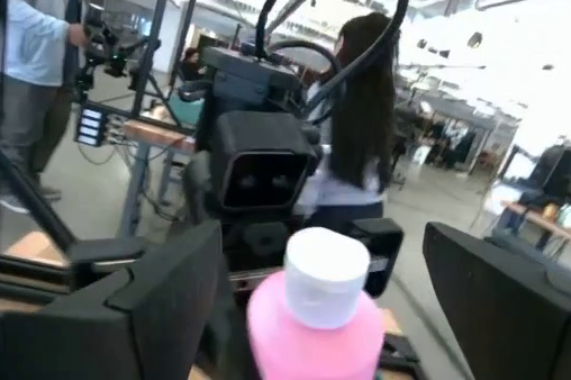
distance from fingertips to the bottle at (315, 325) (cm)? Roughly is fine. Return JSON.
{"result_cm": 4}
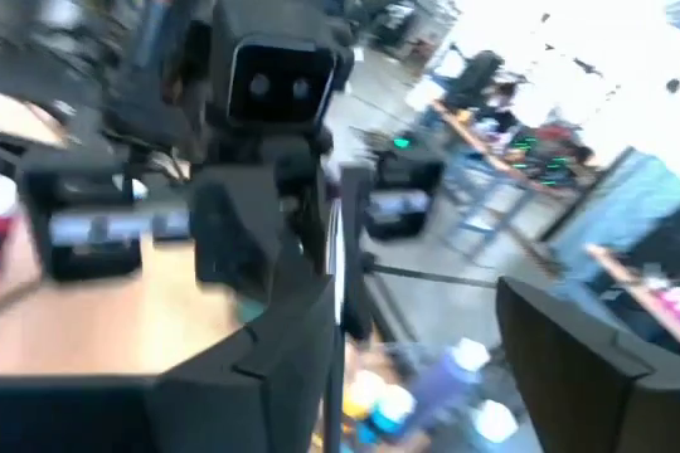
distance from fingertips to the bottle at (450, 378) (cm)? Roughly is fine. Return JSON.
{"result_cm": 37}
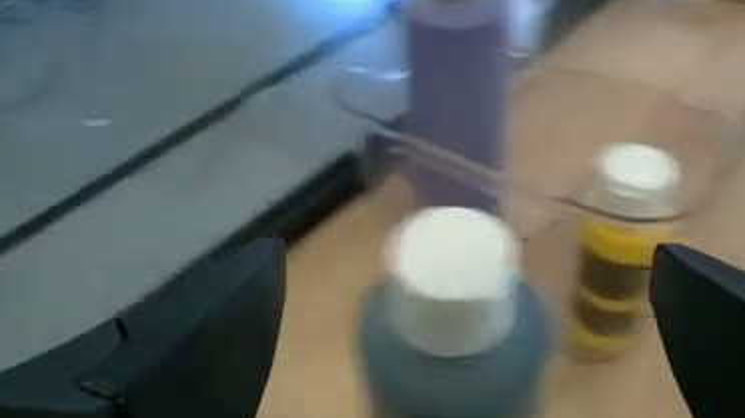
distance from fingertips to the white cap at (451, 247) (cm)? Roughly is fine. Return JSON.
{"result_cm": 4}
